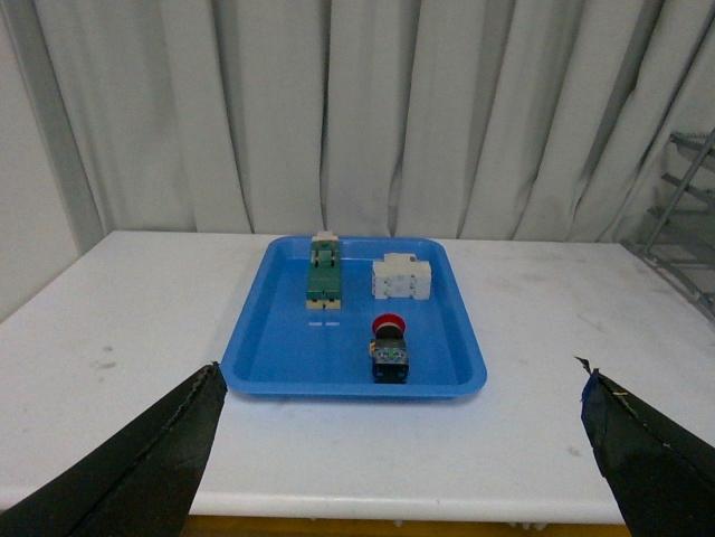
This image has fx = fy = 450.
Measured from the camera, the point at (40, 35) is 58.0cm away.
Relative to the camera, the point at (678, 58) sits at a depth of 57.8cm.
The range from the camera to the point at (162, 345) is 50.8cm.
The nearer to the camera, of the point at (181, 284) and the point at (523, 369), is the point at (523, 369).
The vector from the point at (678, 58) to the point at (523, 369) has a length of 46.3cm.
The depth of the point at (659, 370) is 48.8cm.
